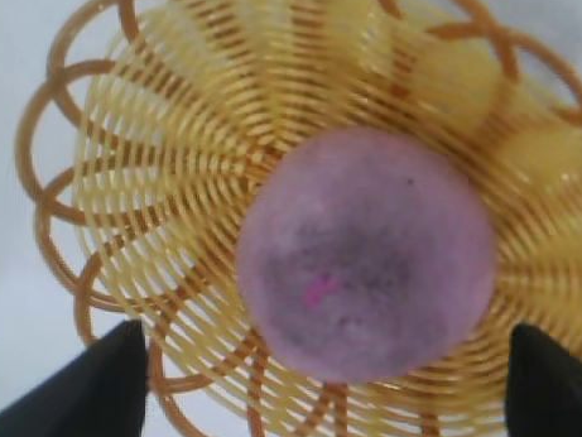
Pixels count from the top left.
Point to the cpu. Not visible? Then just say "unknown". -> unknown
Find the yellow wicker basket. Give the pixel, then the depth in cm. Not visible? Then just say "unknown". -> [163, 178], 17.9 centimeters
